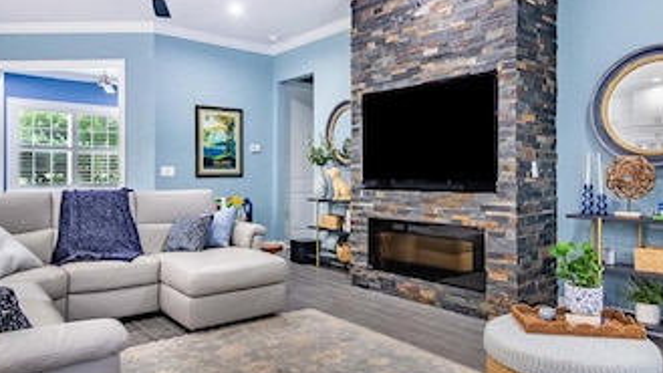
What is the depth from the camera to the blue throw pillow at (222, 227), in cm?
432.0
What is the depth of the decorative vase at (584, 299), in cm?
212.9
